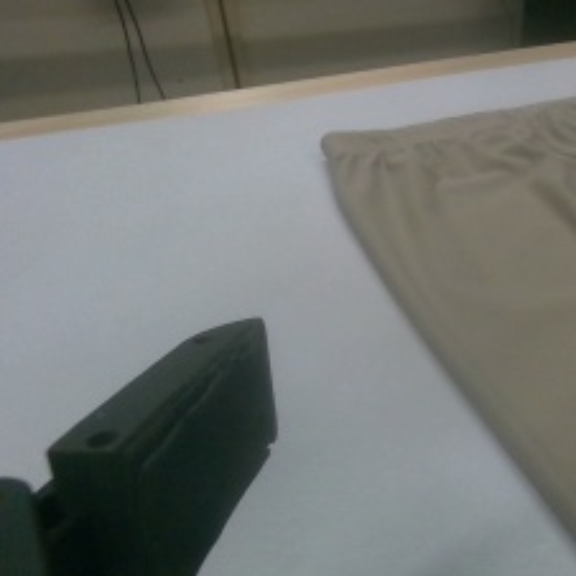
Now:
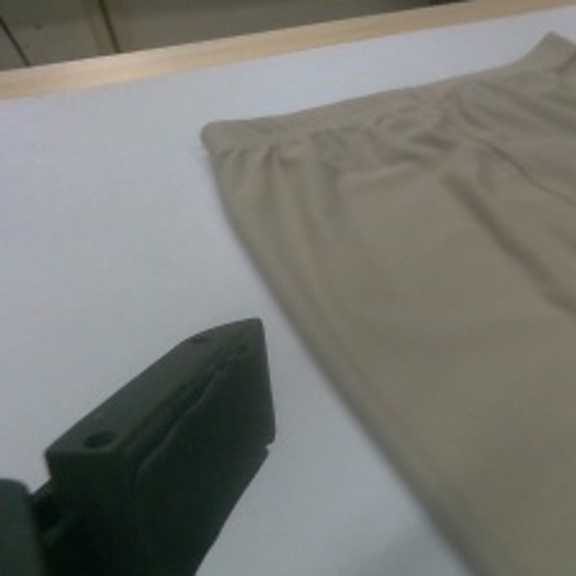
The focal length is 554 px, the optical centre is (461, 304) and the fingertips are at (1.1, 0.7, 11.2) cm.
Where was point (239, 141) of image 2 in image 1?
[352, 147]
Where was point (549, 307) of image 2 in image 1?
out of view
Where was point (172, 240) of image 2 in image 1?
[292, 224]
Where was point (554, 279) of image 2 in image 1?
out of view
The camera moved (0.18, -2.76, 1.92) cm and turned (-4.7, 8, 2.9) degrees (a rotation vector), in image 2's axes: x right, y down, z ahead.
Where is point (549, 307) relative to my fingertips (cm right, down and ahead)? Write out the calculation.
In image 1: out of view, so can't triangulate
Depth by eye ≈ 21.6 cm
Right of the camera = (x - centre x) * depth / focal length = (549 - 461) * 21.6 / 554 = 3.4 cm
Down from the camera = (y - centre y) * depth / focal length = (307 - 304) * 21.6 / 554 = 0.1 cm
From the fingertips = (right, down, depth) - fingertips = (3.4, 0.1, 21.6) - (1.1, 0.7, 11.2) = (2.3, -0.6, 10.4) cm
Would closing now pinch that exact spot? no
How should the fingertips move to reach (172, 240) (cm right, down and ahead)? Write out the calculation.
In image 1: (292, 224)
Lens distortion: small
Without the rotation = (292, 224) rotated by (4.7, -8, -2.9) degrees = (194, 182)
Disparity in y = 182 - 240 = -58 px
Pixels from centre = 182 - 304 = -122 px
Depth = (focal length * move down - pixels from centre * move ahead) / disparity = (554 * (-2.76) - (-122) * 1.92) / (-58) = (-1529.04 - (-234.24)) / (-58) = -1294.8 / (-58) = 22.3 cm
Right of the camera = (x - centre x) * depth / focal length = (172 - 461) * 22.3 / 554 = -11.6 cm
Down from the camera = (y - centre y) * depth / focal length = (240 - 304) * 22.3 / 554 = -2.6 cm
From the fingertips = (right, down, depth) - fingertips = (-11.6, -2.6, 22.3) - (1.1, 0.7, 11.2) = (-12.7, -3.3, 11.1) cm
Would closing now pinch that exact spot? no
